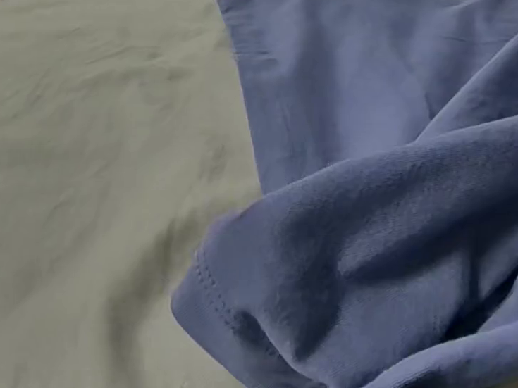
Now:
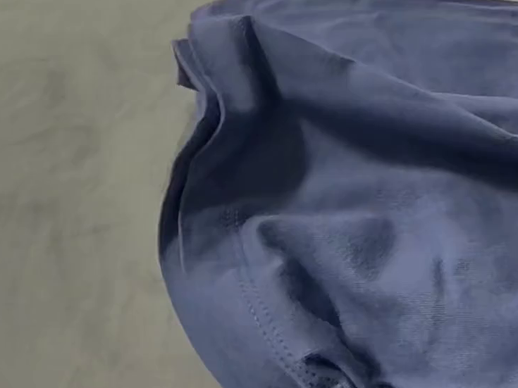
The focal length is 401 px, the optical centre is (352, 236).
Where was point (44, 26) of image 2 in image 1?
[104, 8]
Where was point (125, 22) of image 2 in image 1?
[170, 1]
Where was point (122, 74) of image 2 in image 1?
[178, 22]
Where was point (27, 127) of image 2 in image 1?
[115, 49]
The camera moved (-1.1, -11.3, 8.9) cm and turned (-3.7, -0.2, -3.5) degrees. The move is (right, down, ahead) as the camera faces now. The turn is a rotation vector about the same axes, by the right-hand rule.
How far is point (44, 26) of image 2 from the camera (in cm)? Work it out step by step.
Same point in image 1: (104, 8)
Lens distortion: too large to triangulate
Depth by eye ≈ 21.1 cm
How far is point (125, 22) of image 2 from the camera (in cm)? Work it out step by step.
Same point in image 1: (170, 1)
Lens distortion: too large to triangulate
Depth by eye ≈ 20.1 cm
